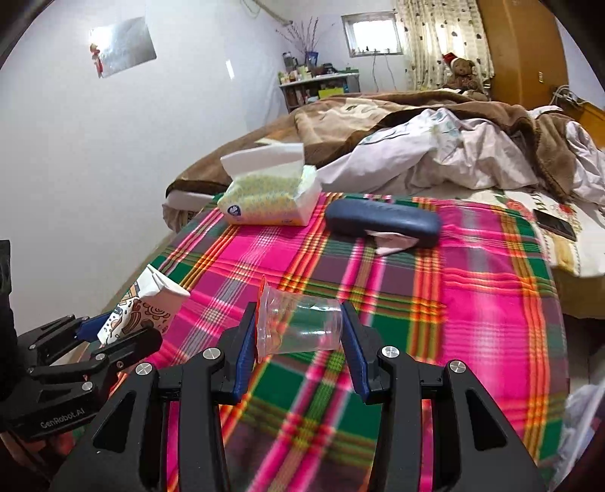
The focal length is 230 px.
the plaid cloth at x=472, y=295 depth: 7.0 inches
depth at the unmade bed at x=434, y=144: 17.0 inches
the yellow tissue pack at x=270, y=200 distance from lens: 11.9 inches
